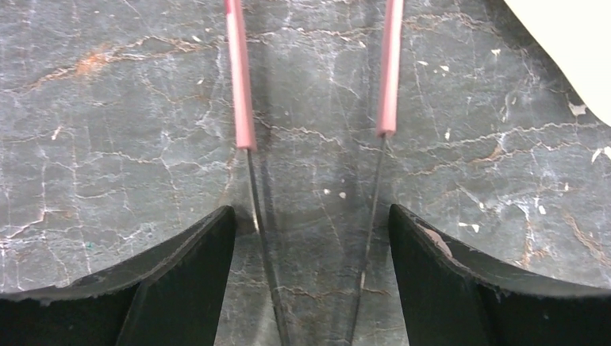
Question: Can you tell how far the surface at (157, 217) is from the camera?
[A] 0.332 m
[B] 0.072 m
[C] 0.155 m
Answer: [C]

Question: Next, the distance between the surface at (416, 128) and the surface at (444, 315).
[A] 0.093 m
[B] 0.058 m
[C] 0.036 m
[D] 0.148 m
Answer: [A]

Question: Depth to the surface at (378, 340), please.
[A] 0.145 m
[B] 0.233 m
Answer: [A]

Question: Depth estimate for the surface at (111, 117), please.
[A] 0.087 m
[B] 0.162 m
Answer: [B]

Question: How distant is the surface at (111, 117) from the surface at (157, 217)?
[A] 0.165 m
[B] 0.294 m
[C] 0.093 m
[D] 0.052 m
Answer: [D]

